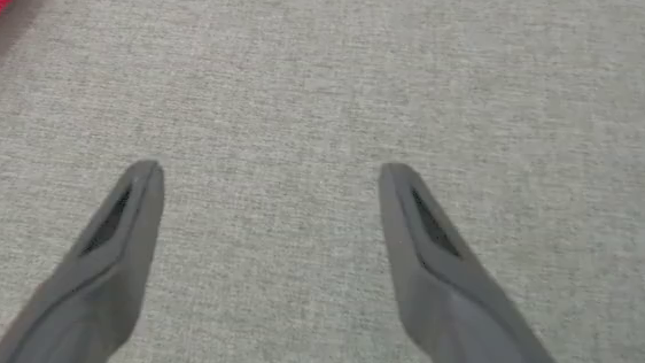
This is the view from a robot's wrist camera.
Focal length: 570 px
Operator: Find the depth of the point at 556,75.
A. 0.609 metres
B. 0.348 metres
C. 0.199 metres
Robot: C.
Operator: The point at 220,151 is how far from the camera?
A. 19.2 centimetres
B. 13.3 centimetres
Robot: A.
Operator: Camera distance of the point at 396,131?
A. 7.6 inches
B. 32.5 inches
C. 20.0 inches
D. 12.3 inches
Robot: A.
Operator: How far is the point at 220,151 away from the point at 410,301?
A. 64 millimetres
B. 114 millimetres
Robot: B.
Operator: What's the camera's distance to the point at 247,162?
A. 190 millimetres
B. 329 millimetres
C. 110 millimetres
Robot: A.
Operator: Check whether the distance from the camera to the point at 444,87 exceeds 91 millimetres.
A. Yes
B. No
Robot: A.
